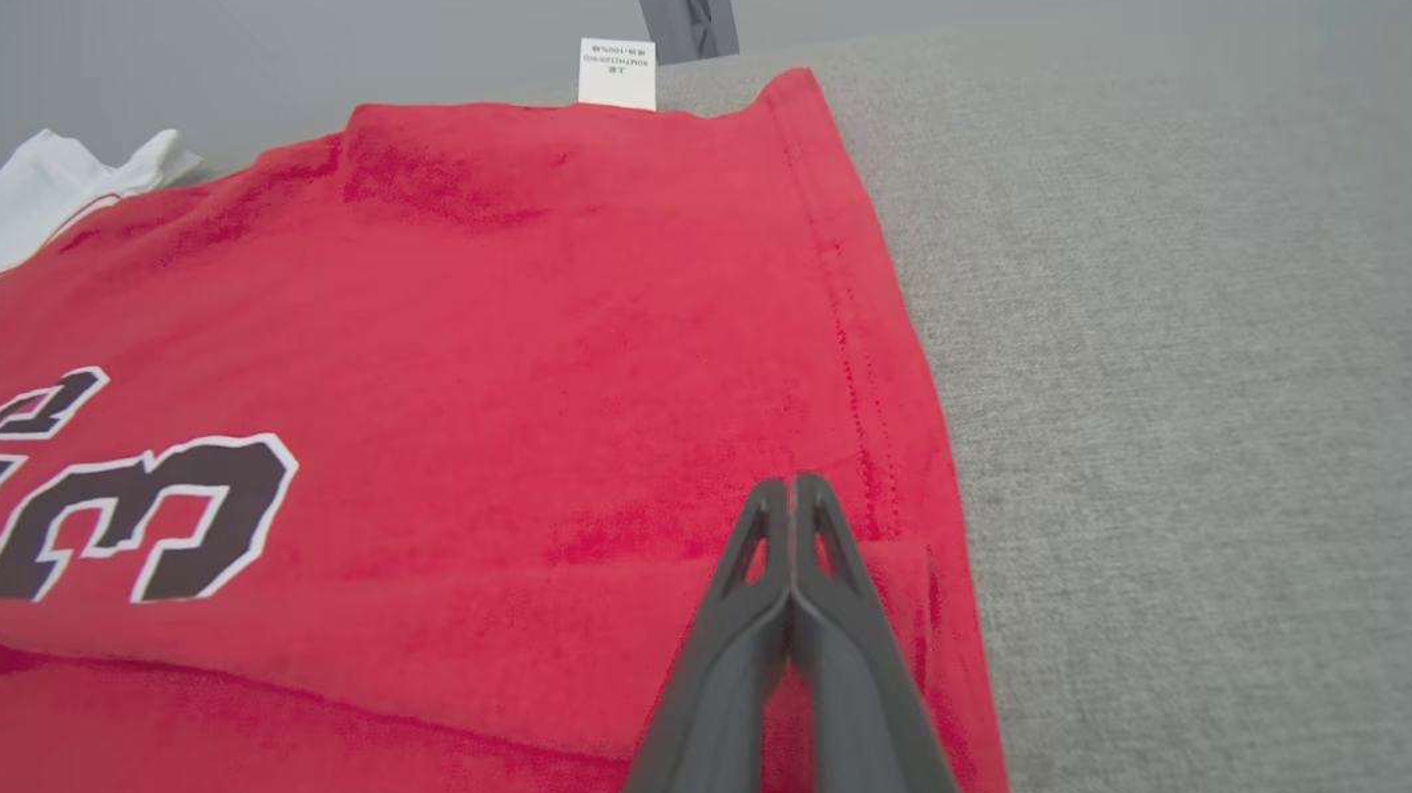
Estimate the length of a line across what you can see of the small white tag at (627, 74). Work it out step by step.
Physical size ~ 2.4 cm
Edges: (580, 72), (655, 76)
Apparent size = sqrt((655 - 580)**2 + (76 - 72)**2) = 75 px
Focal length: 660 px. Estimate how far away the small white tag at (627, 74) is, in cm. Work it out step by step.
Distance from the camera = focal length * physical size / apparent size = 660 * 2.4 / 75 = 21.1 cm
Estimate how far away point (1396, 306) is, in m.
0.14
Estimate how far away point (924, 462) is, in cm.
12.3
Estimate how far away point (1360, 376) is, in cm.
13.1
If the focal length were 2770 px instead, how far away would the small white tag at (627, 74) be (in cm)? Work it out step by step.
Distance from the camera = focal length * physical size / apparent size = 2770 * 2.4 / 75 = 88.6 cm
